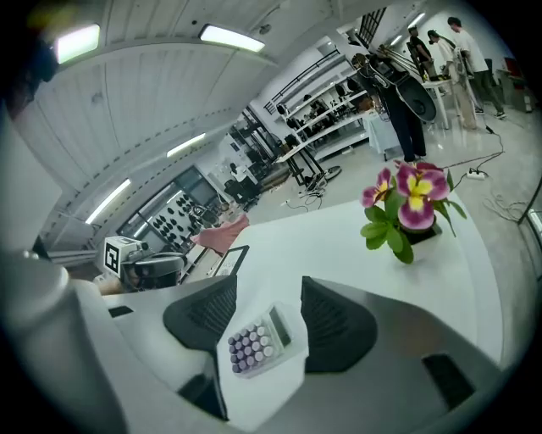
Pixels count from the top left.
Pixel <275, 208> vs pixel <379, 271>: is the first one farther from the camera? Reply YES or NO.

YES

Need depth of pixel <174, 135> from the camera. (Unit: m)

approximately 2.39 m

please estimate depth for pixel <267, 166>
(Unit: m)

approximately 5.41 m

